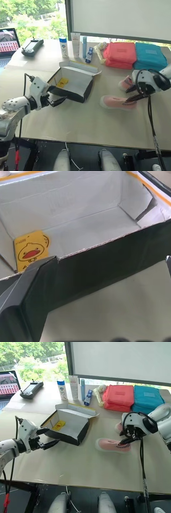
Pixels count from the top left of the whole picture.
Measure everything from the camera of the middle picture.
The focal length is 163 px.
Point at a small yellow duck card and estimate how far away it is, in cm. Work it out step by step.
Position in the image: (31, 249)
Endpoints: (15, 256), (49, 242)
Span in pixels = √((49 - 15)² + (256 - 242)²) = 37 px
Actual span ≈ 4.8 cm
Depth = focal length · actual span / span in pixels = 163 · 4.8 / 37 = 21.1 cm
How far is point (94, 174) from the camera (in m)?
0.228
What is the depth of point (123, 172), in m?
0.243
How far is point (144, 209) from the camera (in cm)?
22.7
